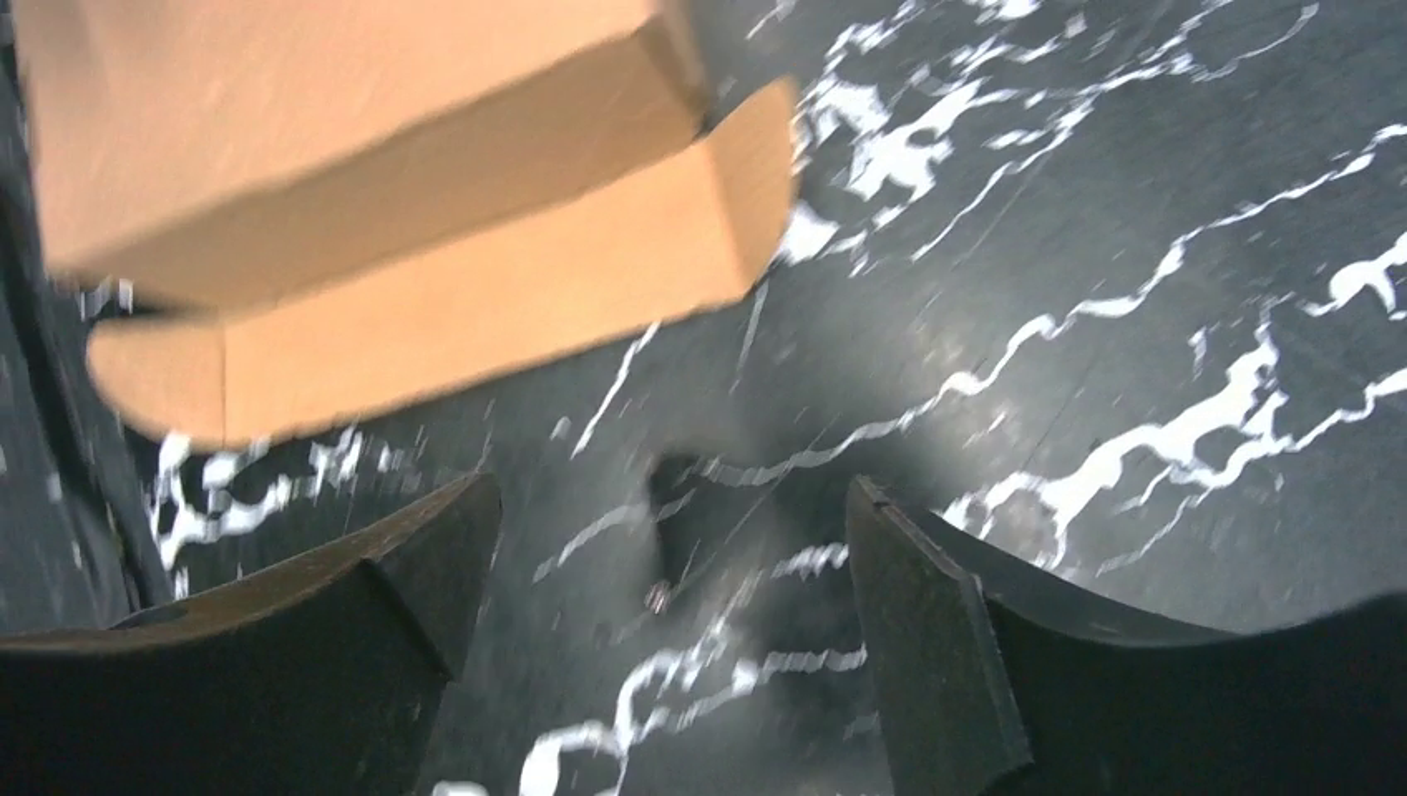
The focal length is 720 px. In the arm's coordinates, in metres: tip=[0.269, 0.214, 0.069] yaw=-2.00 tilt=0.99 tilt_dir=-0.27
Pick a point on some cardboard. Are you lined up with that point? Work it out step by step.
Cardboard: at (637, 256)
Spot straight below the gripper: (720, 486)
Gap right in the image: about -0.021 m
Gap up in the image: about 0.066 m
Image right, in the arm's axes = (cos(yaw), sin(yaw)) = (cos(-2.00), sin(-2.00)) = (-0.416, -0.909)
Image up, in the arm's axes = (-sin(yaw), cos(yaw)) = (0.909, -0.416)
Move = gap right * image right + gap up * image up = -0.021 * (-0.416, -0.909) + 0.066 * (0.909, -0.416) = (0.069, -0.008) m
New position = tip + move = (0.269, 0.214) + (0.069, -0.008) = (0.338, 0.206) m
Distance to move = sqrt(0.069^2 + (-0.008)^2) = 0.069 m
Lined up (within 0.02 m)? 0.069 >= 0.02, so no
